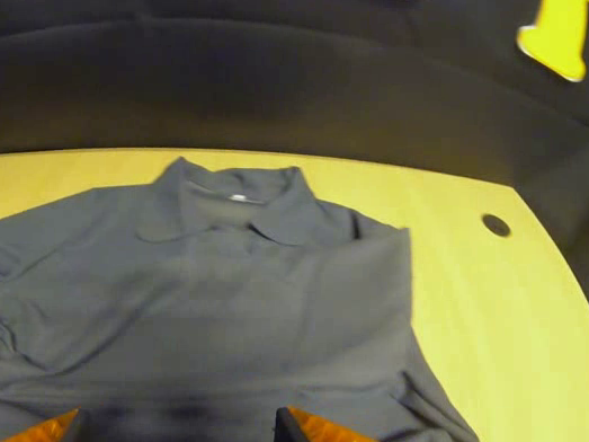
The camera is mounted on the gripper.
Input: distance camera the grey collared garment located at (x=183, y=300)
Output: about 31.6 centimetres
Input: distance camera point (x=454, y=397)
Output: about 28.8 centimetres
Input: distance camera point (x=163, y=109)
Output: about 46.7 centimetres
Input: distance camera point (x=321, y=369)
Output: about 26.6 centimetres
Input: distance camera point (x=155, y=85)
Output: about 42.3 centimetres
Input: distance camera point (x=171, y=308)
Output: about 30.6 centimetres
